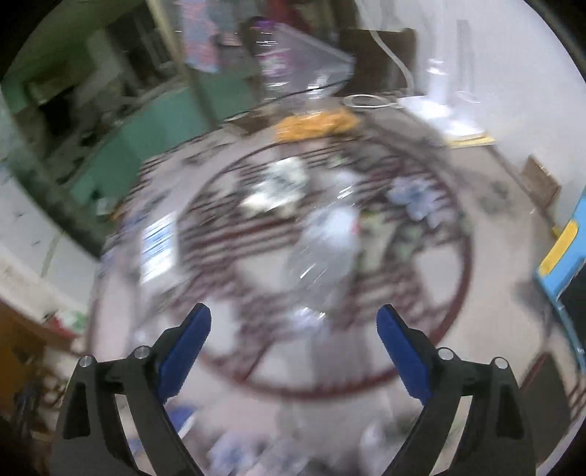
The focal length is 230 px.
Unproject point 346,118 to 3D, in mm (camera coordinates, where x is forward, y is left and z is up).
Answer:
(386, -105, 254)

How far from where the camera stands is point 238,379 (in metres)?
0.194

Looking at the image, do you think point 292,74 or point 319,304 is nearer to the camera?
point 319,304

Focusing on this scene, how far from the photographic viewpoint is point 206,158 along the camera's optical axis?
447 mm

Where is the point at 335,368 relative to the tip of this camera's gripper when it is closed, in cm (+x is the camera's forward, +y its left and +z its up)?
(5.9, -3.8, -7.7)

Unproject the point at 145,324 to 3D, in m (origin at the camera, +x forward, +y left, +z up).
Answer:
(0.246, 0.199, -0.104)

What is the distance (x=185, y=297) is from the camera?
264 mm

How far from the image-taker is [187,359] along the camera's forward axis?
79 millimetres

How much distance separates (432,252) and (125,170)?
2.815 m

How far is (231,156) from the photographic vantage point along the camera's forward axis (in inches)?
16.76

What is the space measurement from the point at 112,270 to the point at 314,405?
0.406 meters

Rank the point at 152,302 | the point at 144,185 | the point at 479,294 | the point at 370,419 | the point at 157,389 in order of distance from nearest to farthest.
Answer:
the point at 157,389 < the point at 370,419 < the point at 479,294 < the point at 152,302 < the point at 144,185

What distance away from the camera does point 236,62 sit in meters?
0.715

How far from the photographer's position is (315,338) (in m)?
0.209

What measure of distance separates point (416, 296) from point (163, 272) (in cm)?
29.5

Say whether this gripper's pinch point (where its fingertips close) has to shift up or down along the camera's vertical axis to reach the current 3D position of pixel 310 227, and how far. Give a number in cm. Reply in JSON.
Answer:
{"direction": "up", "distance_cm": 5.6}

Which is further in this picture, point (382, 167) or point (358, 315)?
point (382, 167)

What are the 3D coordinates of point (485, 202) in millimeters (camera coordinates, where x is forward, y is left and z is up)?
(244, -287, 68)

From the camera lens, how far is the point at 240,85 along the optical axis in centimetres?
85.3

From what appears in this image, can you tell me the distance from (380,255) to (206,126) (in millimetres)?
1080

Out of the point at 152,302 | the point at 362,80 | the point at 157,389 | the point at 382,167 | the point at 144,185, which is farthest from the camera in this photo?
the point at 362,80

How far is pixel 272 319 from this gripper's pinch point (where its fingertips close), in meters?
0.109

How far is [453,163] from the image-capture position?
0.298m

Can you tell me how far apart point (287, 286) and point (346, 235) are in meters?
0.088

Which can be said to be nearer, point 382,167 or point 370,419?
point 370,419

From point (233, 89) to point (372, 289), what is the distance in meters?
1.094

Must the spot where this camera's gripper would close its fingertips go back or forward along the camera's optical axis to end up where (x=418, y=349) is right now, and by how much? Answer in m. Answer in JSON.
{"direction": "back", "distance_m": 0.059}
